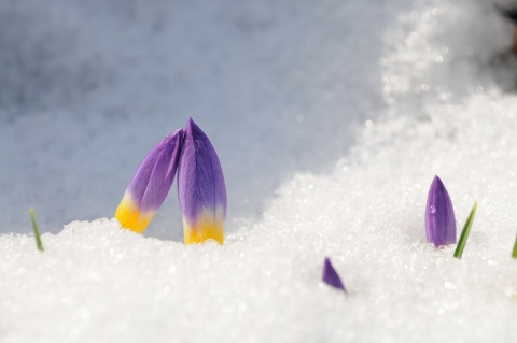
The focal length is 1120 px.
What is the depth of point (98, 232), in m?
0.352
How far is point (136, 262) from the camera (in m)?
0.335
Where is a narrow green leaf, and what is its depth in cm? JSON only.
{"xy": [465, 232], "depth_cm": 33.8}
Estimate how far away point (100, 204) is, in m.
0.419
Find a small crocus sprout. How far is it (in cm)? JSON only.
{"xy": [200, 188], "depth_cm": 35.2}
